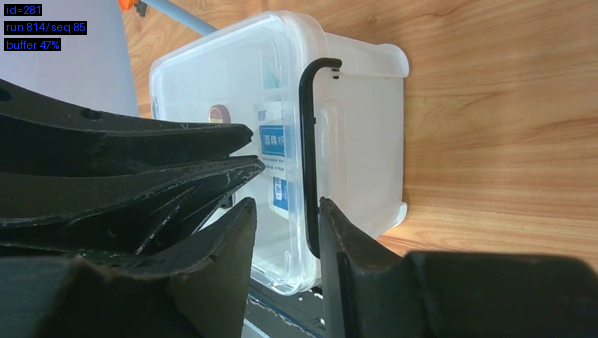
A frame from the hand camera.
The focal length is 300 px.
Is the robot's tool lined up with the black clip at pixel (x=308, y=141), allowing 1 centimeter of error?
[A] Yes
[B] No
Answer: B
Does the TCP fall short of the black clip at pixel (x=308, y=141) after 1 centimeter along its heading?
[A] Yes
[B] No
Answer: A
